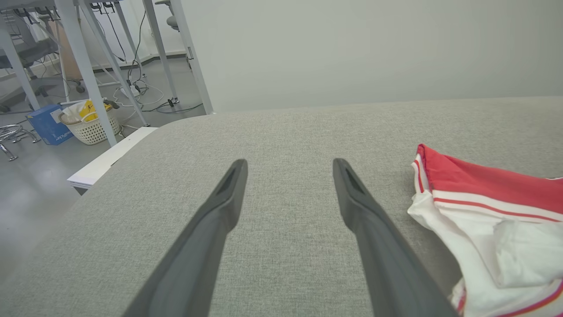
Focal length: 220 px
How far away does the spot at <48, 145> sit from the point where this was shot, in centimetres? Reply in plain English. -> The spot at <48, 145> lies at roughly 138cm from the camera.
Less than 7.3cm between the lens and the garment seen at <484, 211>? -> no
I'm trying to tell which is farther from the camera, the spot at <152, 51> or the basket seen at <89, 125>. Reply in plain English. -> Out of the spot at <152, 51> and the basket seen at <89, 125>, the one further from the camera is the spot at <152, 51>.
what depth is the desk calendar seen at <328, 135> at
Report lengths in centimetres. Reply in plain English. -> I can't tell, because I don't see any desk calendar.
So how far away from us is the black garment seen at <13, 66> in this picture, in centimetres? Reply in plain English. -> There isn't a black garment in this view.
